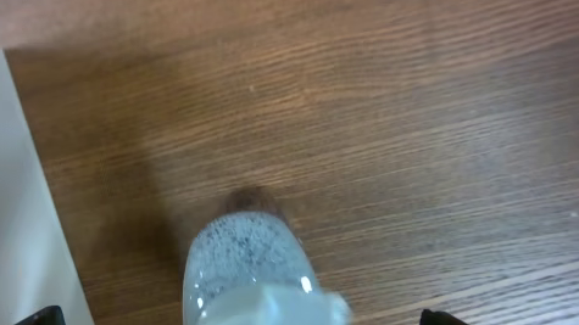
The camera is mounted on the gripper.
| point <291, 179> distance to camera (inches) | 8.8 |
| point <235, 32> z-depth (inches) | 8.6 |
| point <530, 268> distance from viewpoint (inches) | 9.2 |
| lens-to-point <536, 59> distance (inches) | 9.1 |
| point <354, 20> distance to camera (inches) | 8.8 |
